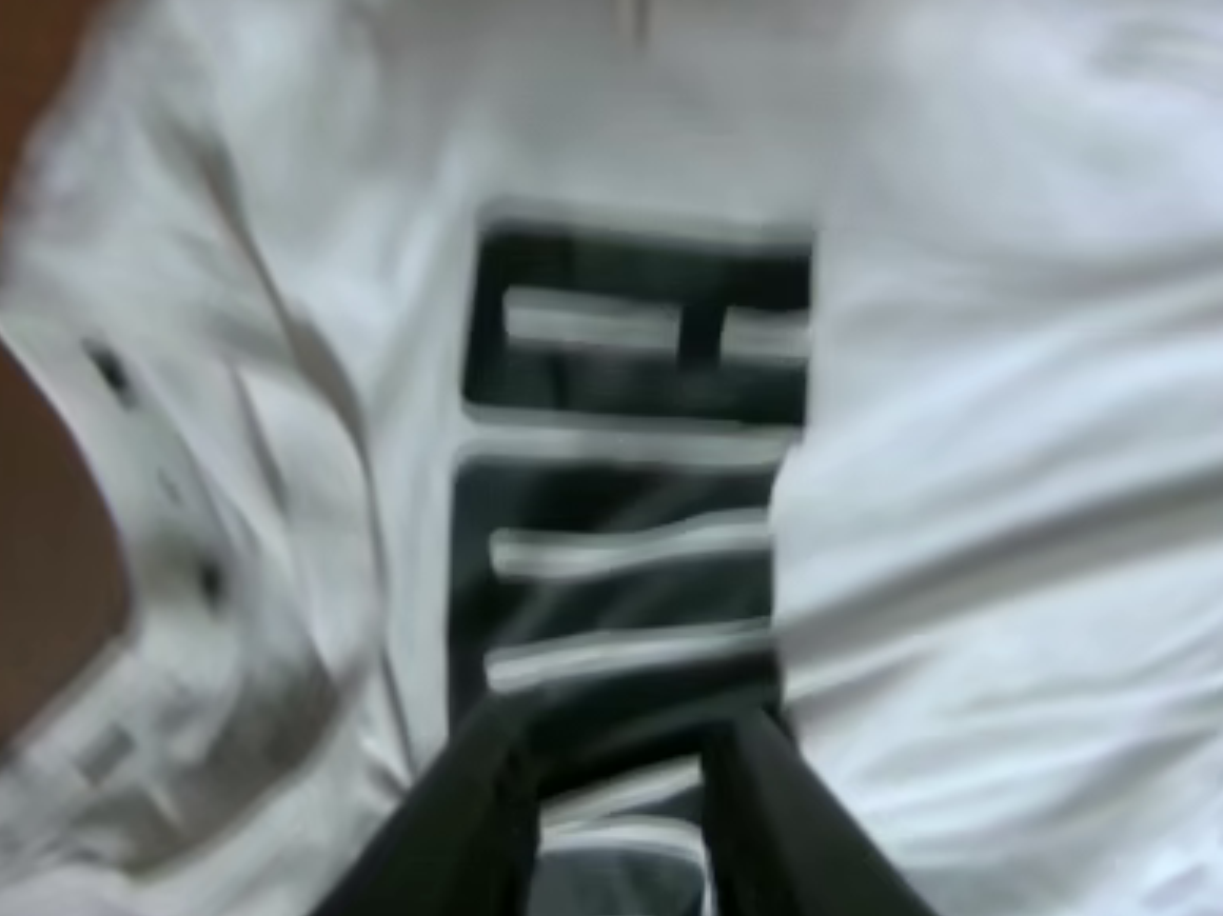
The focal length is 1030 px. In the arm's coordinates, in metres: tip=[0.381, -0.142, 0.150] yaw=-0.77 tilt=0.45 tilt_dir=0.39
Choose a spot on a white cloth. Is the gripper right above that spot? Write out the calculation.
White cloth: at (1196, 506)
Spot straight below the gripper: (494, 503)
Offset right in the picture: about 0.191 m
Offset up in the picture: about -0.004 m
Picture right, in the arm's axes = (cos(yaw), sin(yaw)) = (cos(-0.77), sin(-0.77)) = (0.718, -0.696)
Picture up, in the arm's axes = (-sin(yaw), cos(yaw)) = (0.696, 0.718)
Move = offset right * picture right + offset up * picture up = 0.191 * (0.718, -0.696) + (-0.004) * (0.696, 0.718) = (0.134, -0.136) m
Goal = tip + move = (0.381, -0.142) + (0.134, -0.136) = (0.515, -0.278) m
Distance to move = sqrt(0.134^2 + (-0.136)^2) = 0.191 m
Lined up (within 0.02 m)? 0.191 >= 0.02, so no
